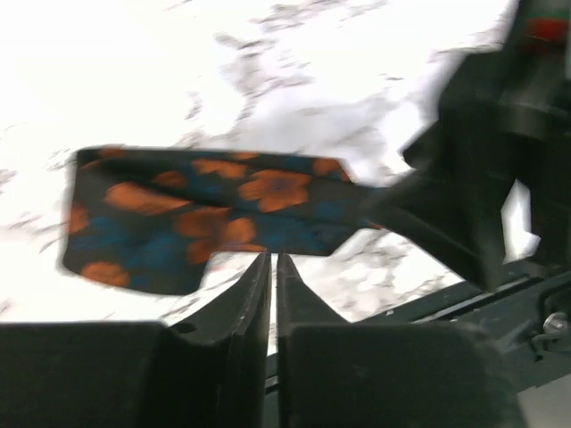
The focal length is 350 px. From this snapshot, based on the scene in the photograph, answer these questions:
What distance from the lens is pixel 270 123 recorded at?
248mm

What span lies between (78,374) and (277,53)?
243mm

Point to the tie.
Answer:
[206, 214]

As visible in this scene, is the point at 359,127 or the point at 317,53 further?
the point at 359,127

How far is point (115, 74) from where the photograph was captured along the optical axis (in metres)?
0.219

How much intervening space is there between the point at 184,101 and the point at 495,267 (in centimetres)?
20.4

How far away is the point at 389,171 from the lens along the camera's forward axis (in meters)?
0.278

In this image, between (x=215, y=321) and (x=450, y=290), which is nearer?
(x=215, y=321)

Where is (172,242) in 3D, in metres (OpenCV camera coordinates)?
(-0.067, 0.014, 0.204)

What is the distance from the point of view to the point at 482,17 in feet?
0.866

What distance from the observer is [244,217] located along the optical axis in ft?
0.826

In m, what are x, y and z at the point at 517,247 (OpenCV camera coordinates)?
(0.215, 0.027, 0.325)

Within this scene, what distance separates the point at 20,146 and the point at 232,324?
0.722ft

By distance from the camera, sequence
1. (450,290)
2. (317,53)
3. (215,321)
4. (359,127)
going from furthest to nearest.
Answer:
(450,290), (359,127), (317,53), (215,321)

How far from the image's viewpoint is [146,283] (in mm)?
209

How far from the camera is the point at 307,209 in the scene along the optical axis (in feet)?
0.848

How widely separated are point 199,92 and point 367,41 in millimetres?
125

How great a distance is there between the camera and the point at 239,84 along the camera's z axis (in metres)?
0.237
